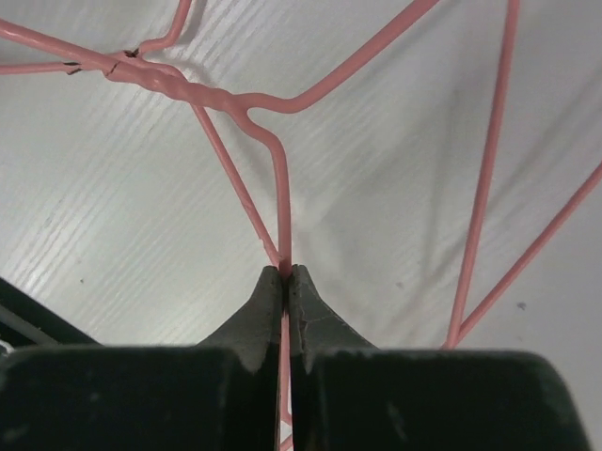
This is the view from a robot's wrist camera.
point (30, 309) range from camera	0.23 m
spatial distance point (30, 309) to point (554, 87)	0.28 m
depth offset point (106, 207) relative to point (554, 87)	0.04 m
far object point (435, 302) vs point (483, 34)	point (435, 302)
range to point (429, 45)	0.15 m
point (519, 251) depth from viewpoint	0.19 m
